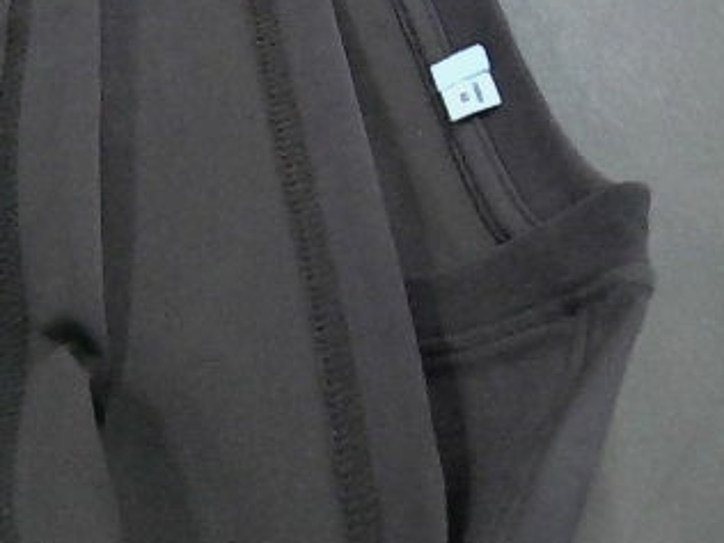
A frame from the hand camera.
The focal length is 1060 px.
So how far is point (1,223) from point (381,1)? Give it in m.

About 0.105 meters

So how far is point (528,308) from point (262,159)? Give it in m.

About 0.070 meters

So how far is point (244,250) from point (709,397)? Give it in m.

About 0.103 meters

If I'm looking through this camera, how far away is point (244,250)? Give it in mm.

About 231 millimeters

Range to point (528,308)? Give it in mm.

About 215 millimeters

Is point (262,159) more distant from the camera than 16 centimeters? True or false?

True

